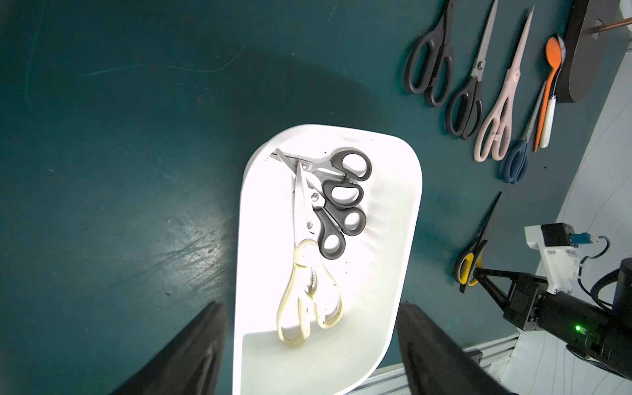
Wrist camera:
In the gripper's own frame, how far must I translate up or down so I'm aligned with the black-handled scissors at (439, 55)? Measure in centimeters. up 10.5
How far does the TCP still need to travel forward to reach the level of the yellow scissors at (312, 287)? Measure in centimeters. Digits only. 11.2
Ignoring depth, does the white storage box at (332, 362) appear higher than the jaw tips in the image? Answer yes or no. no
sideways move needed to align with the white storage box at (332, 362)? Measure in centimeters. right 2.2
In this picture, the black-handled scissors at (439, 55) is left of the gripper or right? right
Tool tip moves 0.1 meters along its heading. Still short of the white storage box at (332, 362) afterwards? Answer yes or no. no
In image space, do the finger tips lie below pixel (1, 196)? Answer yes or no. yes
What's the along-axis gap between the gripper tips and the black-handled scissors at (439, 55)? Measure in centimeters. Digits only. 22.7
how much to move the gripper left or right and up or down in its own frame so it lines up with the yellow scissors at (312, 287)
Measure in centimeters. left 0.1, down 11.1
